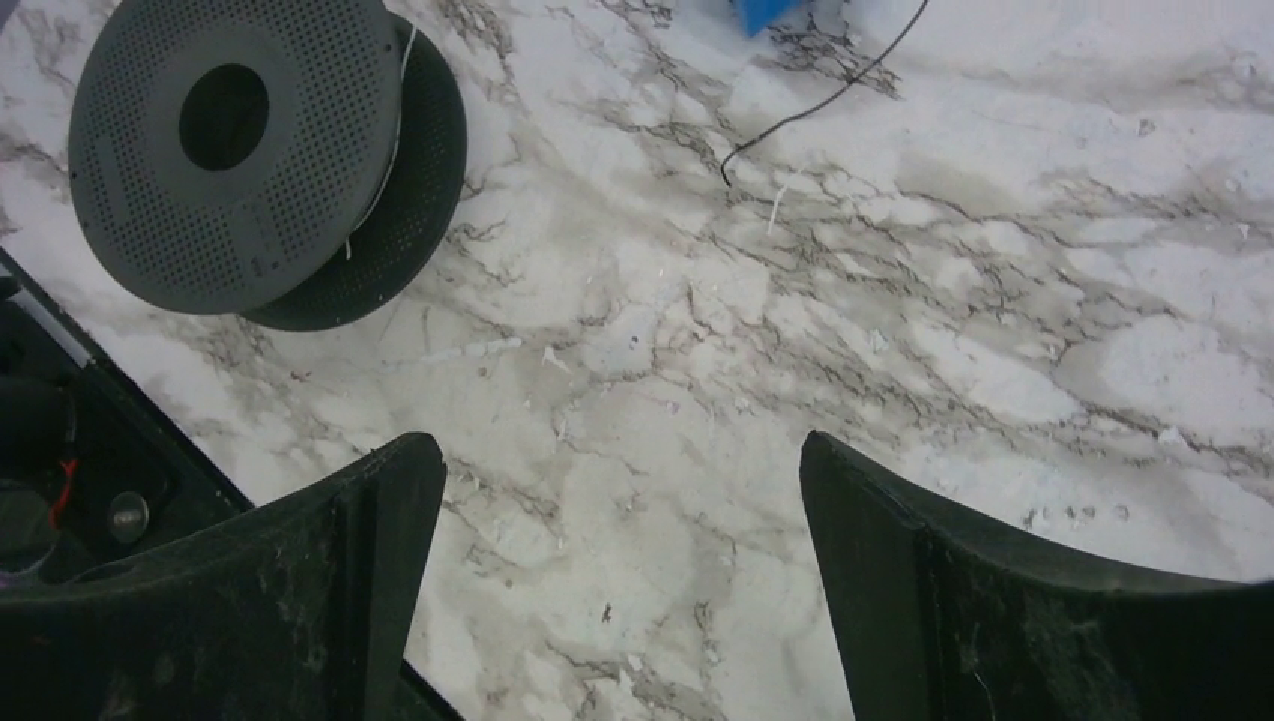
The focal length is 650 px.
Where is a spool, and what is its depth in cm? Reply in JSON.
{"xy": [224, 143], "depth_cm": 33.2}
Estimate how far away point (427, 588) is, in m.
0.343
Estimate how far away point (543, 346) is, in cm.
33.9
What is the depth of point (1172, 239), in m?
0.274
